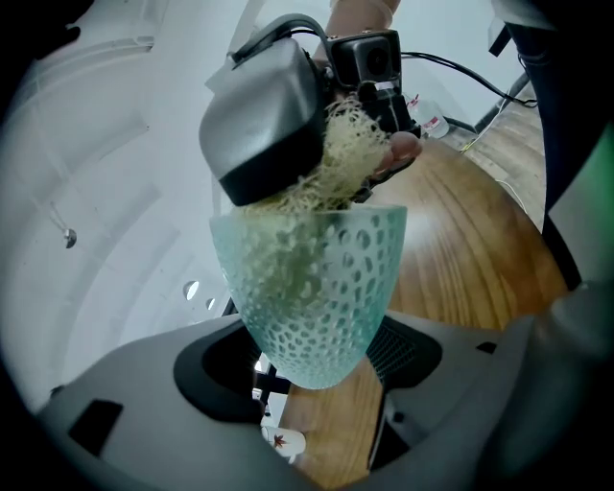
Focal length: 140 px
> Could you work out the distance between the surface at 266,322 and the cup @ 317,289? [m]
approx. 0.028 m
> From where this photo was taken, how far away is the surface at 402,278? [m]
approx. 0.243 m
> If I drew a straight line from the surface at 251,298 to the surface at 265,244, how long would it be? [m]
approx. 0.024 m
> What's the depth of the surface at 379,366 in this frame? [m]
approx. 0.061 m
